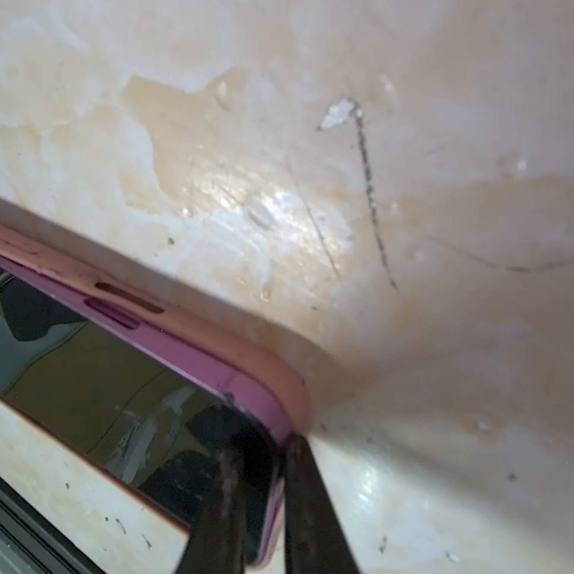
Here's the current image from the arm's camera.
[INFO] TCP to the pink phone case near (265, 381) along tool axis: 0.6 centimeters
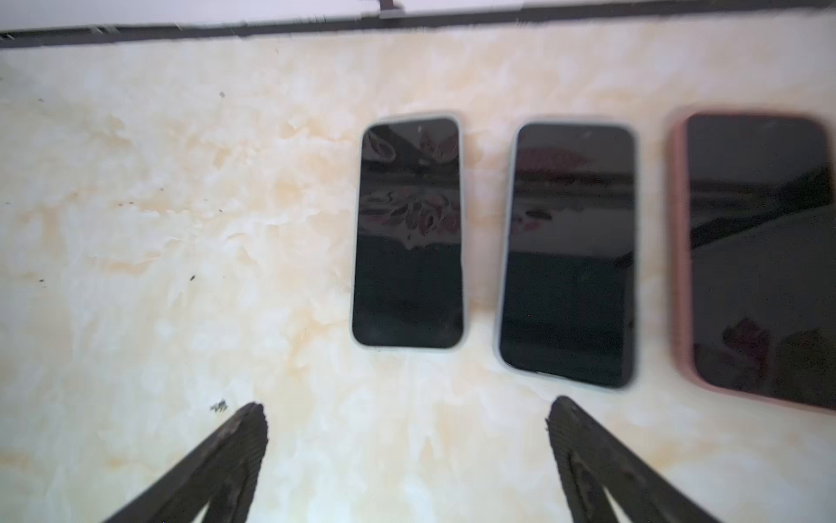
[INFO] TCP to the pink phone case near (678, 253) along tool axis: 8.2 centimeters
